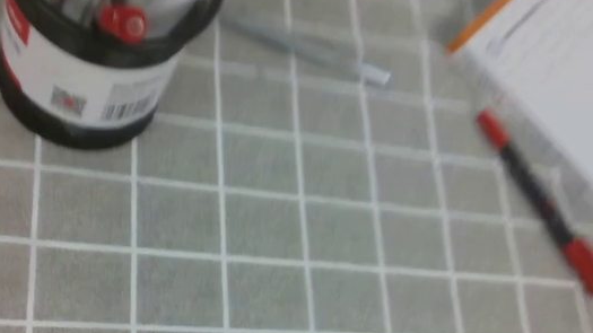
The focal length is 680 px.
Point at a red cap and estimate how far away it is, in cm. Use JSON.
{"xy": [127, 23], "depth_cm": 26.4}
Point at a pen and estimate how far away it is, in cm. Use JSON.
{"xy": [574, 246], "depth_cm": 43.2}
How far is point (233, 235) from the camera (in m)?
0.364
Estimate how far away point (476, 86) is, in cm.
45.8
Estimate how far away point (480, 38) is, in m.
0.455
